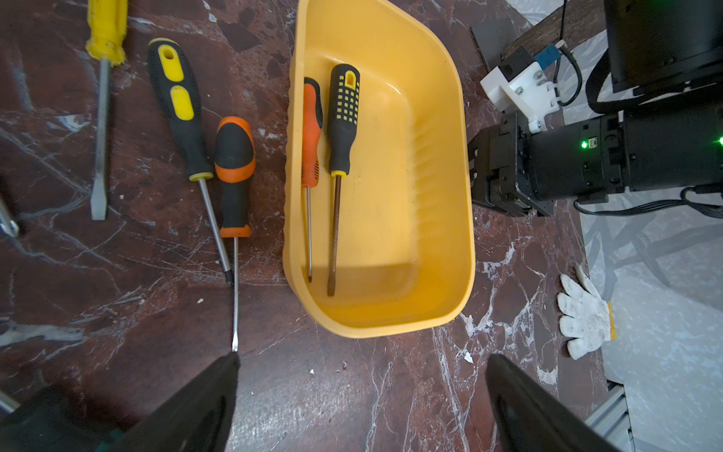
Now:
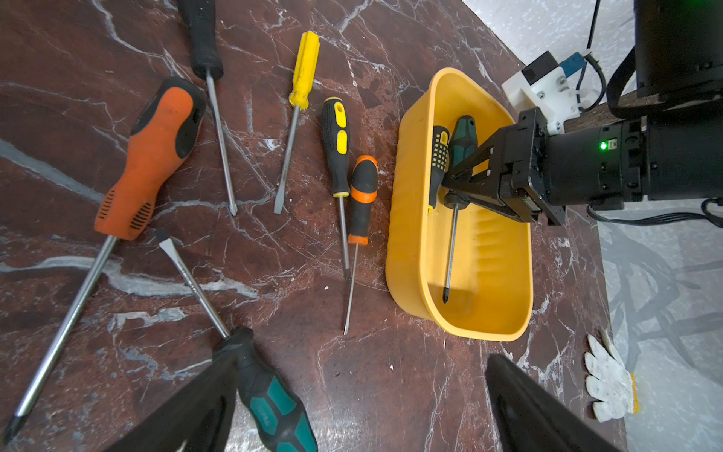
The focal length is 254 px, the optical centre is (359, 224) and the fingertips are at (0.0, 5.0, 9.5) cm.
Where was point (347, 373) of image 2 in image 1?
[247, 395]
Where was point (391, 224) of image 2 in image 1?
[285, 202]
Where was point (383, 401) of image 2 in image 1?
[304, 413]
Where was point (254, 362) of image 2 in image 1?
[64, 434]
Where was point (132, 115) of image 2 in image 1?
out of view
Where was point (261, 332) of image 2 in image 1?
[99, 380]
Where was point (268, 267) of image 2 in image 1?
[96, 294]
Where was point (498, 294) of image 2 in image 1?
[439, 262]
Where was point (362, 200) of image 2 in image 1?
[228, 179]
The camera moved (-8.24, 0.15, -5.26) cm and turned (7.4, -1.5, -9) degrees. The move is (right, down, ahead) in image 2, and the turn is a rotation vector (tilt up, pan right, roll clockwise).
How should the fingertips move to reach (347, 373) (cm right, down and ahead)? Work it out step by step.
Match in image 1: (247, 395)
Lens distortion: small
Corrected for the turn = (247, 395) rotated by (-7.4, 1.5, 9) degrees = (214, 423)
Shift in x = 214 - 347 = -133 px
Pixels from centre = 214 - 359 = -145 px
Depth = (focal length · move right - pixels from centre · move ahead) / shift = (254 · (-8.24) - (-145) · (-5.26)) / (-133) = (-2092.96 - 762.7) / (-133) = -2855.66 / (-133) = 21.5 cm
Right of the camera ≈ -1.0 cm
Down from the camera ≈ 11.9 cm
From the fingertips = (right, down, depth) - fingertips = (-1.0, 11.9, 21.5) - (0.0, 5.0, 9.5) = (-1.0, 6.9, 12.0) cm
If I closed now, would that point be between the fingertips? no
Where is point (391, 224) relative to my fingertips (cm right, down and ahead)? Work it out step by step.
Match in image 1: (285, 202)
Lens distortion: small
Corrected for the turn = (285, 202) rotated by (-7.4, 1.5, 9) degrees = (294, 224)
Shift in x = 294 - 391 = -97 px
Pixels from centre = 294 - 359 = -65 px
Depth = (focal length · move right - pixels from centre · move ahead) / shift = (254 · (-8.24) - (-65) · (-5.26)) / (-97) = (-2092.96 - 341.9) / (-97) = -2434.86 / (-97) = 25.1 cm
Right of the camera = (x - centre x) · depth / focal length = (391 - 359) · 25.1 / 254 = 3.2 cm
Down from the camera = (y - centre y) · depth / focal length = (224 - 224) · 25.1 / 254 = 0.0 cm
From the fingertips = (right, down, depth) - fingertips = (3.2, 0.0, 25.1) - (0.0, 5.0, 9.5) = (3.2, -5.0, 15.6) cm
If I closed now, would that point be between the fingertips? no
